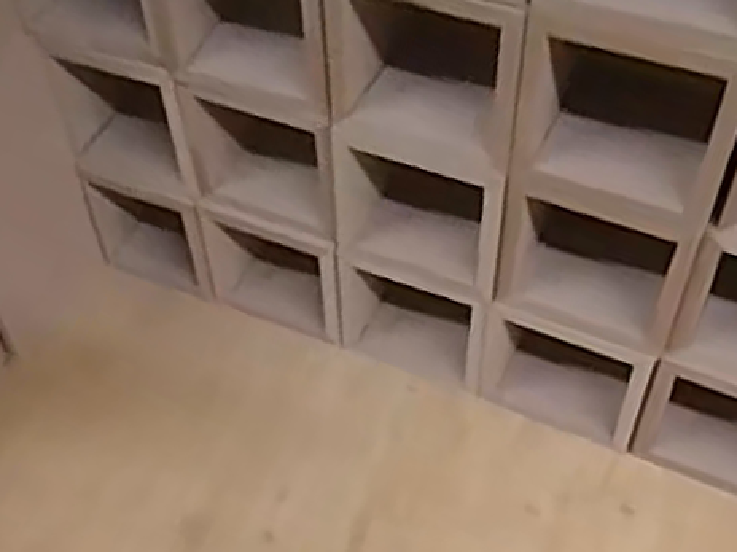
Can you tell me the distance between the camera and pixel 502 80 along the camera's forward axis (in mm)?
311

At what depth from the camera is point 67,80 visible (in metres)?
0.42

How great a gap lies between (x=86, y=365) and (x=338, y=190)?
146 mm

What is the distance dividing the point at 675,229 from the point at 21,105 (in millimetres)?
240

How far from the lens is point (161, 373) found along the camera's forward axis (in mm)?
447

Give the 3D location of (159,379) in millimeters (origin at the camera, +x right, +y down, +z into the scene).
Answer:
(-89, 45, 444)

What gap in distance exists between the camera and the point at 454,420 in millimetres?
421

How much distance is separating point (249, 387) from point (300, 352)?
0.03 meters

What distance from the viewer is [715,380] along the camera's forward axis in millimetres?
363

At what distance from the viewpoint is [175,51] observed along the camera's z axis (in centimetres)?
36.8

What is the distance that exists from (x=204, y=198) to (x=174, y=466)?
10.7cm

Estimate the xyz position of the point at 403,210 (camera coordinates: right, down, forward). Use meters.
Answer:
(0.012, -0.023, 0.402)

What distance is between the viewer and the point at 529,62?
30.4cm

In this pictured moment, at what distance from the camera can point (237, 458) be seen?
0.41 metres

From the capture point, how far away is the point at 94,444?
16.38 inches

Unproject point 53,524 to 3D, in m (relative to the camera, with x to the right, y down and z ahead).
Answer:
(-0.119, 0.094, 0.388)
